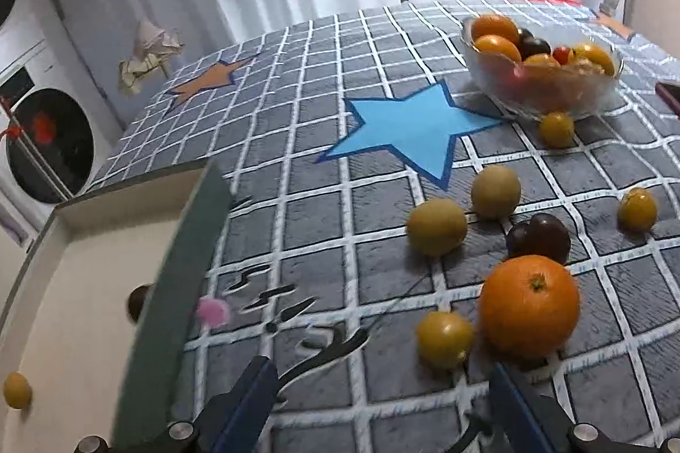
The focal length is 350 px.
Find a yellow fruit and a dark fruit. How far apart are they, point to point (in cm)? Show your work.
Yellow fruit: at (445, 335), depth ≈ 12.0 cm
Dark fruit: at (541, 234), depth ≈ 13.0 cm
Offset across the image ≈ 5.7 cm
Depth offset = 13.0 - 12.0 = 1.0 cm
Total distance = √(offset across the image² + depth offset²) = √(5.7² + 1.0²) = 5.8 cm
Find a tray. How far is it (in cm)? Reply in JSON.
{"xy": [101, 376], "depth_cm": 14.5}
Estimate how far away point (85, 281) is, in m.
0.192
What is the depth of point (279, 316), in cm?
15.3
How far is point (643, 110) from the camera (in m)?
0.202
